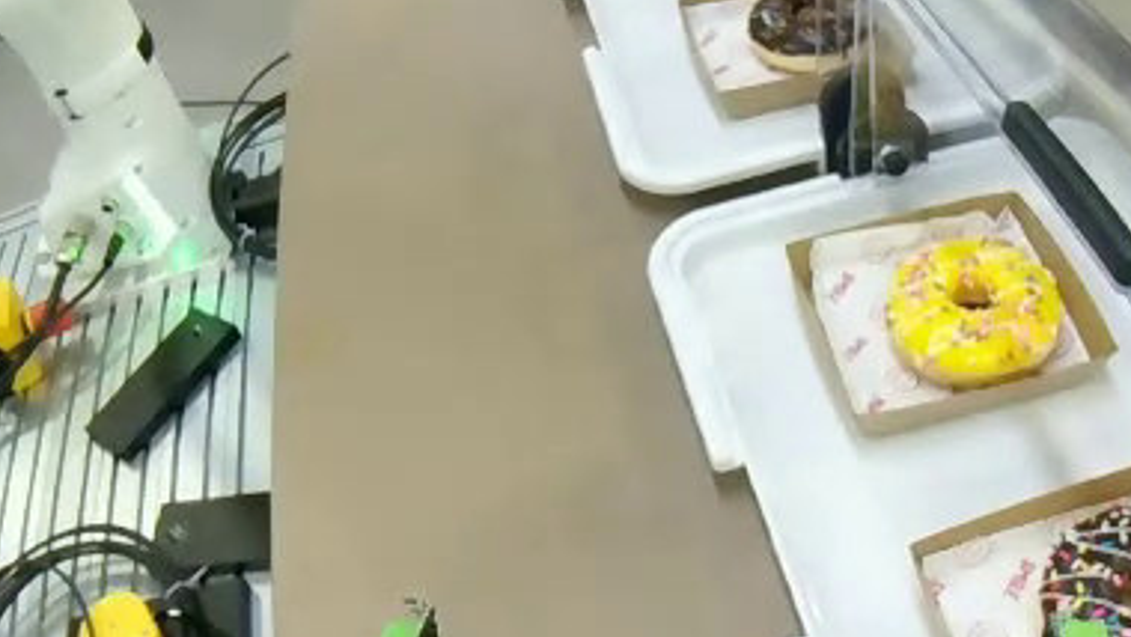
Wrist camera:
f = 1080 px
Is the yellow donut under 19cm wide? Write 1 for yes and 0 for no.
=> 1
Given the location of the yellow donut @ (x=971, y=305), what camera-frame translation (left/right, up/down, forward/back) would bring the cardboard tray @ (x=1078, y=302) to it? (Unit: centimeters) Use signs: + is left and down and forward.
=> 5.2, 0.1, 2.9
